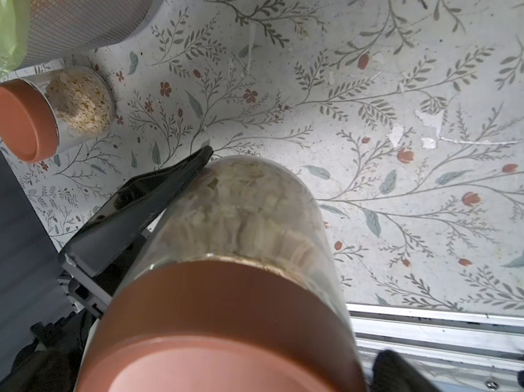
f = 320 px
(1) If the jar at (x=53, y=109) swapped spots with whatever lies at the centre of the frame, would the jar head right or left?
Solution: Right.
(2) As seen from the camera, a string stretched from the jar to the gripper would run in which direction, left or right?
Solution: Right.
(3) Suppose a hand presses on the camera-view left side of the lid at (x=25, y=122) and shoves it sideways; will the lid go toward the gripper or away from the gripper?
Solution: Toward the gripper.
